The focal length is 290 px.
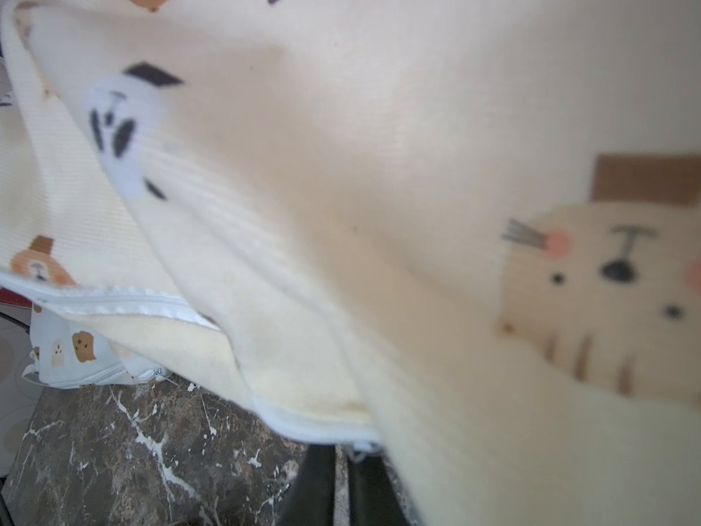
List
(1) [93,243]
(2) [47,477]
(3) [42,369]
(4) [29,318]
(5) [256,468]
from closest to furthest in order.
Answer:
(1) [93,243]
(5) [256,468]
(3) [42,369]
(2) [47,477]
(4) [29,318]

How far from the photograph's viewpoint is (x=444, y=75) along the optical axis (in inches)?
2.83

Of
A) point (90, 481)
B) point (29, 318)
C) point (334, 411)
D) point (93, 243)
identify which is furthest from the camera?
point (29, 318)

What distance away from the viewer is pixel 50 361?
13.82 inches

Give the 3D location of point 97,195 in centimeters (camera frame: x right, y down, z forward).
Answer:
(-10.1, -2.5, 11.3)

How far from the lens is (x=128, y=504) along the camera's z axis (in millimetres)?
274

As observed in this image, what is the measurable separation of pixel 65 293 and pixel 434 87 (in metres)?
0.15

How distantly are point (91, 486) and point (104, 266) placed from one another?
0.37m

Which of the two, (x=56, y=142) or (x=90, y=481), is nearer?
(x=56, y=142)

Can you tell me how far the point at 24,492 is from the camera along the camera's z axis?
420mm

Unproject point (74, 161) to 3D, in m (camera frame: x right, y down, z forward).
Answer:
(-0.114, -0.039, 0.116)

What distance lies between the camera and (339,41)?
0.266 feet

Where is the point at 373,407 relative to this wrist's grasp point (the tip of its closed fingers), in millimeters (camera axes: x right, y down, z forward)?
(8, -24, -36)

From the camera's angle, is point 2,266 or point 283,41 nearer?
point 283,41

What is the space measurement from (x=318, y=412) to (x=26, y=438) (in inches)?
29.15

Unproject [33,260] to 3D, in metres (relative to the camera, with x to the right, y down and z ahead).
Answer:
(-0.131, -0.001, 0.116)

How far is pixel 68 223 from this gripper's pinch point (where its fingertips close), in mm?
133

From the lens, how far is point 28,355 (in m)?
0.56

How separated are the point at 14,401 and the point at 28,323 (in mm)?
155

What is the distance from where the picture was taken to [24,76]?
11.9cm

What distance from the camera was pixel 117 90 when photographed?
66 millimetres

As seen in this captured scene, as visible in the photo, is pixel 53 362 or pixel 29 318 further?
pixel 29 318

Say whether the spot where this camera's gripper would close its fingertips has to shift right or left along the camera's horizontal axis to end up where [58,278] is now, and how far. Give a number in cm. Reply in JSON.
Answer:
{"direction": "left", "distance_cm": 11.6}

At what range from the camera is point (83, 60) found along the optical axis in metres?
0.07

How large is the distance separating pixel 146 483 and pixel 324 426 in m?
0.32

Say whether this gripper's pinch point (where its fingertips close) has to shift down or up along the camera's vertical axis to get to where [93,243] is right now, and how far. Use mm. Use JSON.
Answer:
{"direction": "up", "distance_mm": 58}

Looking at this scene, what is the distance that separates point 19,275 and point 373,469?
0.15m
